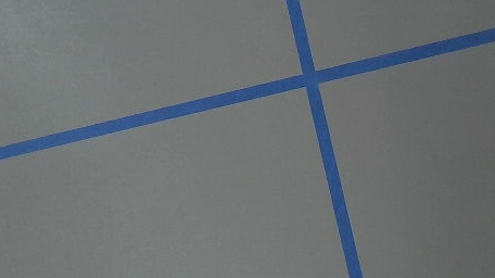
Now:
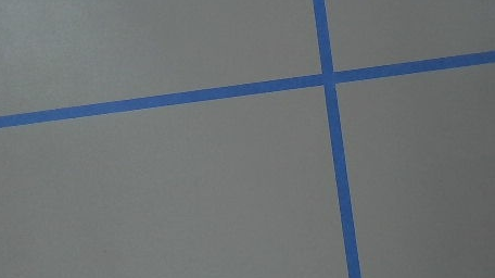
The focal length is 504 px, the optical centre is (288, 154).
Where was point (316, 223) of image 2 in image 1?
[312, 236]
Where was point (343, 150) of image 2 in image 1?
[334, 155]
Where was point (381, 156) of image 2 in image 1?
[375, 158]
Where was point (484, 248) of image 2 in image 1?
[493, 245]
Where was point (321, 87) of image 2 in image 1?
[303, 89]
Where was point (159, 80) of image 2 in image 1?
[127, 99]
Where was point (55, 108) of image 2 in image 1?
[21, 140]
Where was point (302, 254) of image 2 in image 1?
[301, 270]
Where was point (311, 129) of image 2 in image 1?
[296, 136]
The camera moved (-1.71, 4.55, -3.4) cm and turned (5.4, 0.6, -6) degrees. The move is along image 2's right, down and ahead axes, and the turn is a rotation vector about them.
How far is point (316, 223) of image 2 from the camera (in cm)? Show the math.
Same point in image 1: (312, 236)
Lens distortion: small
Without the rotation = (312, 236) rotated by (-5.4, -0.6, 6) degrees = (296, 287)
Shift in y = 287 - 223 = 64 px
Pixels from centre = 287 - 154 = 133 px
Depth = (focal length × move down - pixels from centre × move ahead) / shift = (504 × 4.55 - 133 × (-3.4)) / 64 = (2293.2 - (-452.2)) / 64 = 2745.4 / 64 = 42.9 cm
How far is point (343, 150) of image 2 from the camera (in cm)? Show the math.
Same point in image 1: (334, 155)
Lens distortion: small
Without the rotation = (334, 155) rotated by (-5.4, -0.6, 6) degrees = (326, 207)
Shift in y = 207 - 150 = 57 px
Pixels from centre = 207 - 154 = 53 px
Depth = (focal length × move down - pixels from centre × move ahead) / shift = (504 × 4.55 - 53 × (-3.4)) / 57 = (2293.2 - (-180.2)) / 57 = 2473.4 / 57 = 43.4 cm
